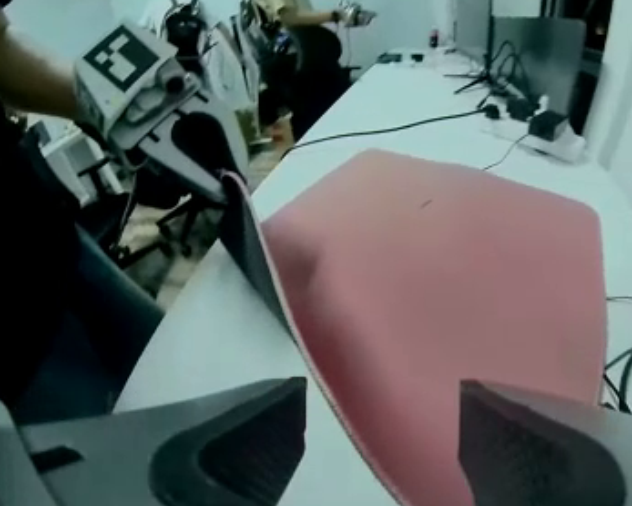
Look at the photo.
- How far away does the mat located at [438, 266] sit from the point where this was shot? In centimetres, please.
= 25.8
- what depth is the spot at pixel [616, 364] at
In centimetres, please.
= 13.4
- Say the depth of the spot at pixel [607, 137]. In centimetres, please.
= 34.0
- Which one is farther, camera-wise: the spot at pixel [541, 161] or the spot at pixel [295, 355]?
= spot at pixel [541, 161]
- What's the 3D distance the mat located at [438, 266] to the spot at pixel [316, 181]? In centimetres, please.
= 25.2
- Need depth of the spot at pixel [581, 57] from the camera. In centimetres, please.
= 30.8
